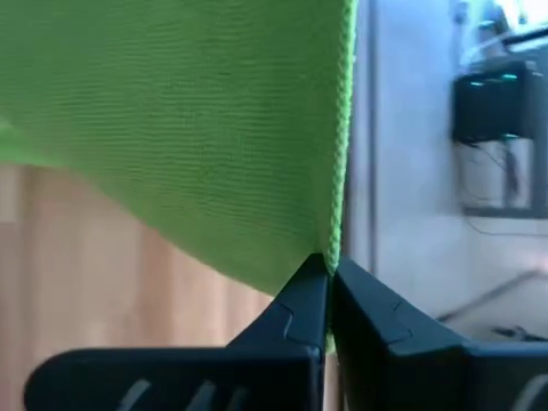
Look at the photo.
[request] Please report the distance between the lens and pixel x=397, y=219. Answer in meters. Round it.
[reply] Around 2.28 meters.
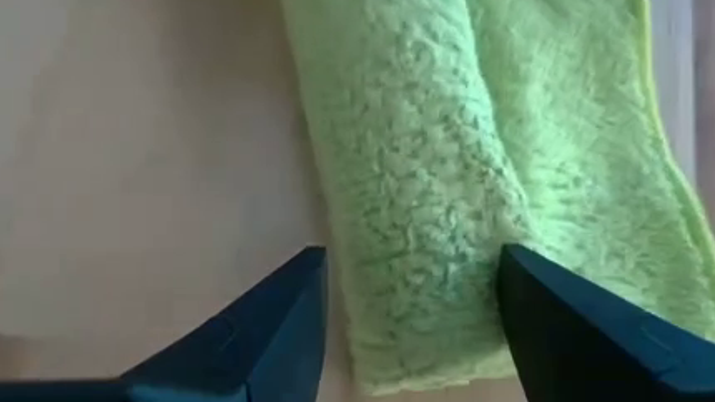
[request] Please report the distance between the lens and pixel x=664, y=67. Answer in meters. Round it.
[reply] Around 0.16 meters.
